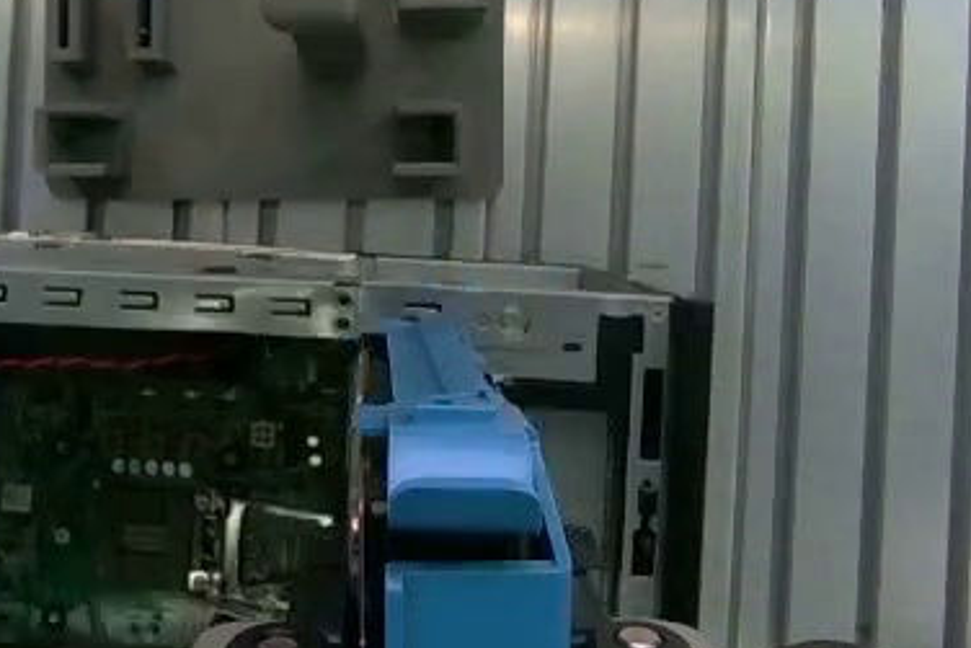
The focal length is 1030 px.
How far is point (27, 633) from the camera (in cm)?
44.7
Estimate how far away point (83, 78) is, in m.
0.463
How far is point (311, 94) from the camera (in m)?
0.462
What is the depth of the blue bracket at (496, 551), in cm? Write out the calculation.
Physical span ≈ 2.1 cm
Edge pixels: (387, 559), (565, 546)
Span in the image = √((565 − 387)² + (559 − 546)²) = 178 px
Distance from the camera = focal length × physical span ÷ span in the image = 1030 × 2.1 ÷ 178 = 12.2 cm
